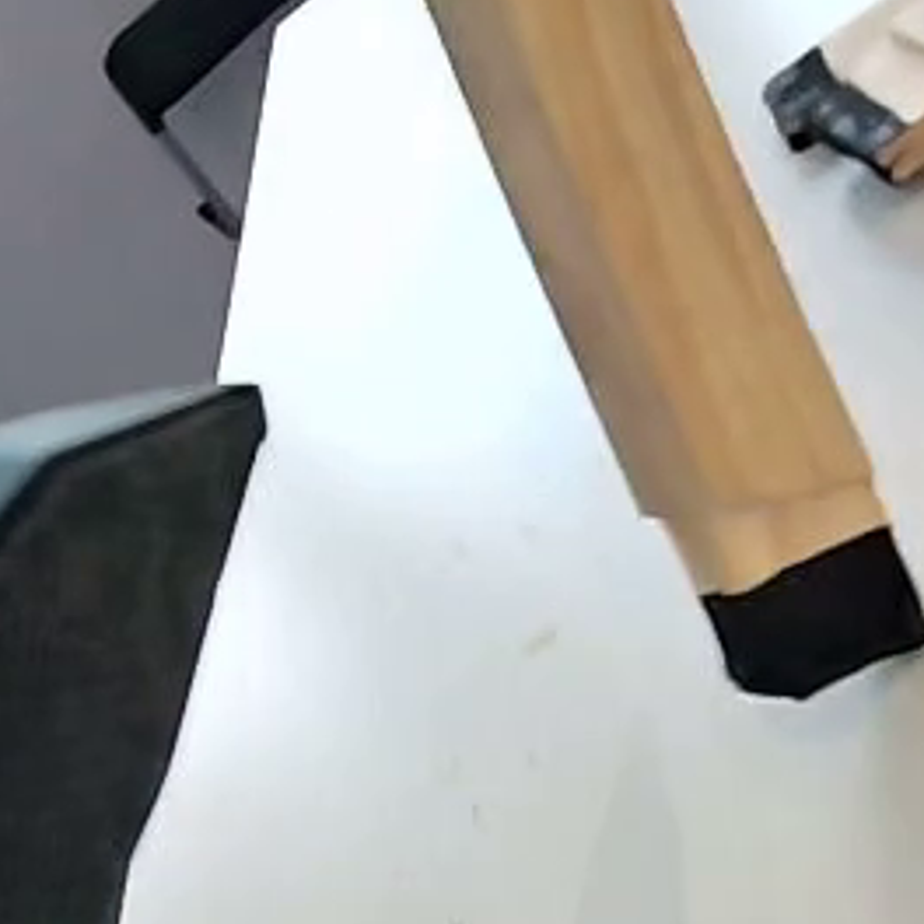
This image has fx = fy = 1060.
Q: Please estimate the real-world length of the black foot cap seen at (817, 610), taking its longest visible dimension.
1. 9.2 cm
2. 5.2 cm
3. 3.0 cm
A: 3
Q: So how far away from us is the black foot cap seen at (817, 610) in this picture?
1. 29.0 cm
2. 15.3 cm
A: 2
